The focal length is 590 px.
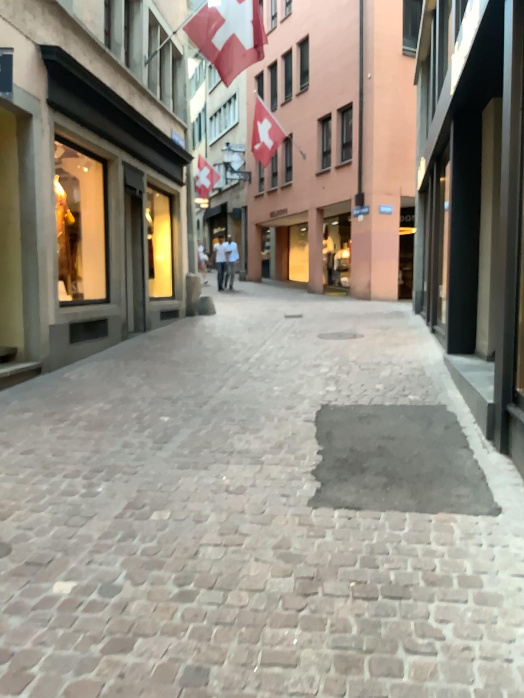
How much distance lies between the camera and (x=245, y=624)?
6.68 feet

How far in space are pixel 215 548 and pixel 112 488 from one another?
3.06 ft

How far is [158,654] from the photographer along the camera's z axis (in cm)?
190

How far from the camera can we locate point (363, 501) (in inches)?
118

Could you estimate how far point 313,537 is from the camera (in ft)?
8.68

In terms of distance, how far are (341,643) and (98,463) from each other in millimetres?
2139

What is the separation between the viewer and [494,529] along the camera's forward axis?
2658mm

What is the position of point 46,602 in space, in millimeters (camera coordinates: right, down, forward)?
(-809, 987, 2217)

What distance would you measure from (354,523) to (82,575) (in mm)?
1231

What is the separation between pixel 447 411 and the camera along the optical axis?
4512 mm

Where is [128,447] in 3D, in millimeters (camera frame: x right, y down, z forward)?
(-887, 708, 3928)

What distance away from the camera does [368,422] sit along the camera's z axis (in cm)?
436

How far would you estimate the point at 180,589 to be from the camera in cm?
227

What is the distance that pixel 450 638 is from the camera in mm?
1935

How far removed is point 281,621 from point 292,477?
1.33 m

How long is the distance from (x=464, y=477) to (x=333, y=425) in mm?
1234

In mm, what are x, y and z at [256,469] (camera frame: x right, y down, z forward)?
(-26, 759, 3490)
